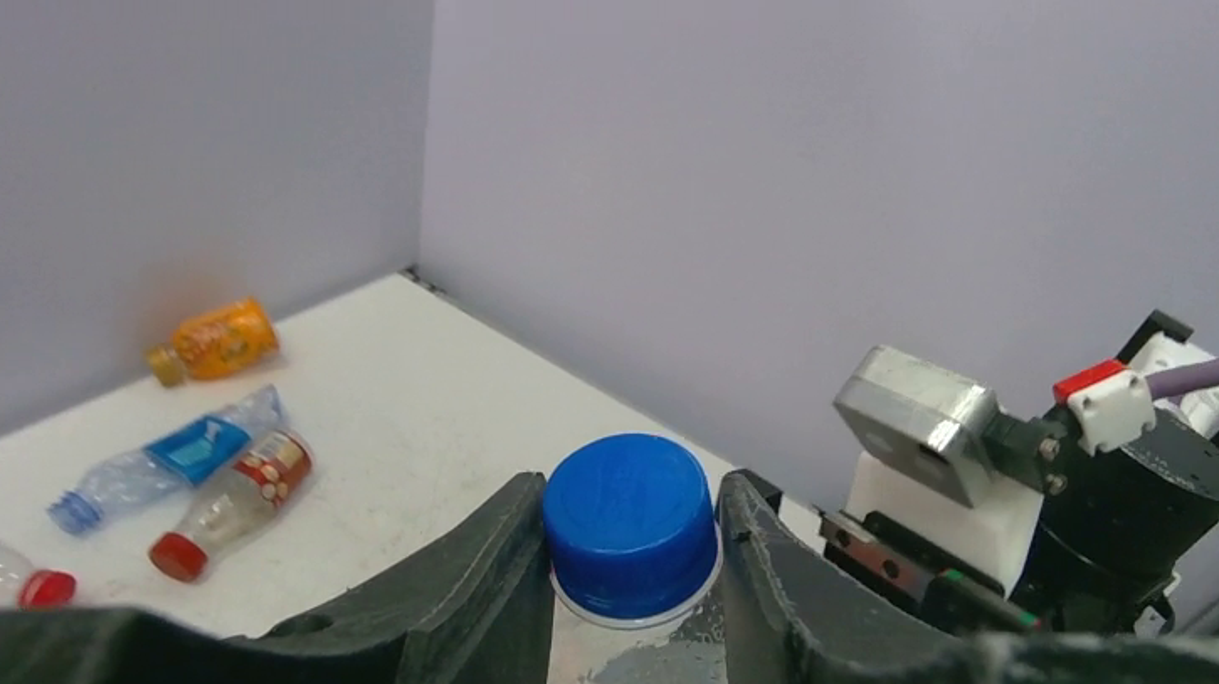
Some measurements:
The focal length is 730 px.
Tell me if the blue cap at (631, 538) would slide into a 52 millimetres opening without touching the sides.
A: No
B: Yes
B

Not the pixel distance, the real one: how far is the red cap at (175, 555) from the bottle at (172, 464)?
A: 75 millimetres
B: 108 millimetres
B

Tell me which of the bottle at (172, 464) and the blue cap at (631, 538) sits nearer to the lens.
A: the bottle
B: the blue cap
B

